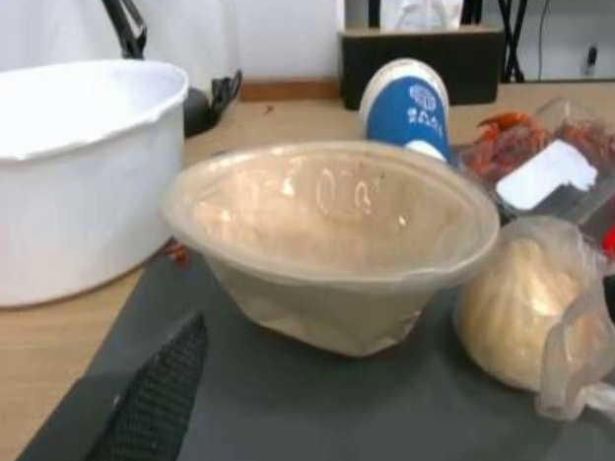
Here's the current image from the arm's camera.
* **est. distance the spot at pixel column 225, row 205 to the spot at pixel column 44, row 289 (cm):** 13.4
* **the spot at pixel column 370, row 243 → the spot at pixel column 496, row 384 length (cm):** 10.6
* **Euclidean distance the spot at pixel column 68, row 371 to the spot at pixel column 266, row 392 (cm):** 12.5
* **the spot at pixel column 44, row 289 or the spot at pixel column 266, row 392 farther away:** spot at pixel column 44, row 289
